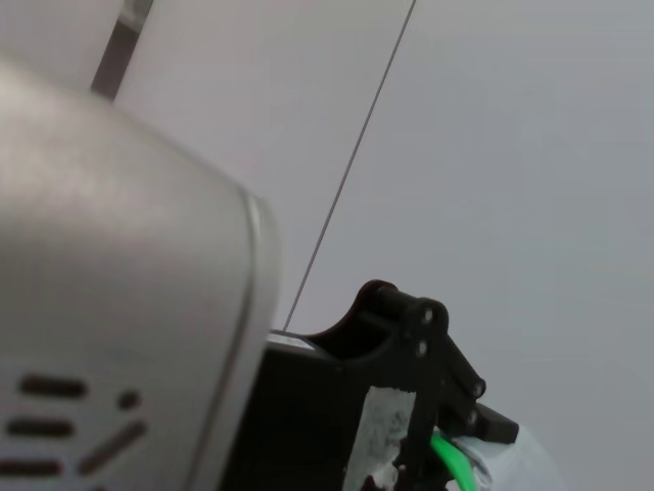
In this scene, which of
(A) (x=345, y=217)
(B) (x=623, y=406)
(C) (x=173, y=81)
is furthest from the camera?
(C) (x=173, y=81)

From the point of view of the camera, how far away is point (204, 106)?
0.692 meters

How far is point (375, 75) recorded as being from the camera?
0.574 meters

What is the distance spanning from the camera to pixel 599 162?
1.504 ft

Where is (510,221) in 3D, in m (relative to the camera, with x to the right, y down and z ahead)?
(0.138, -0.020, 0.486)

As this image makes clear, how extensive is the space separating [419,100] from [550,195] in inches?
5.67

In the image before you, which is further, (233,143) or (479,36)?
(233,143)

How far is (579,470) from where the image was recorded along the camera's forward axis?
0.435 m

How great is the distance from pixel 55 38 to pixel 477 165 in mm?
567

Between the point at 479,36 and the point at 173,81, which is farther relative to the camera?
the point at 173,81

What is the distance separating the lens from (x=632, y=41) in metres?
0.459

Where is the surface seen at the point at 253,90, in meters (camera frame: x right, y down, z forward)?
(-0.084, -0.165, 0.653)

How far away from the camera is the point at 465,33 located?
0.529 metres

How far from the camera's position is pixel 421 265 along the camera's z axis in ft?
1.703

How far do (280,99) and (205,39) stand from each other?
152 millimetres

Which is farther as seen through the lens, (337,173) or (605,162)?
(337,173)

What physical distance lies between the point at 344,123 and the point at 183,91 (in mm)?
235

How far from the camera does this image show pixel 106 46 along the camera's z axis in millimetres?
819

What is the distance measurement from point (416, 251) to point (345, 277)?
0.234ft

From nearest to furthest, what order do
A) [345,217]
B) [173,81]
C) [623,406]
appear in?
[623,406], [345,217], [173,81]

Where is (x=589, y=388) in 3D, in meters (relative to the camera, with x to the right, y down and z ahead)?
(0.180, 0.100, 0.440)

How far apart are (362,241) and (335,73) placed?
0.563ft

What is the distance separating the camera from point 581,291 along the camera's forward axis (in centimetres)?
45.3
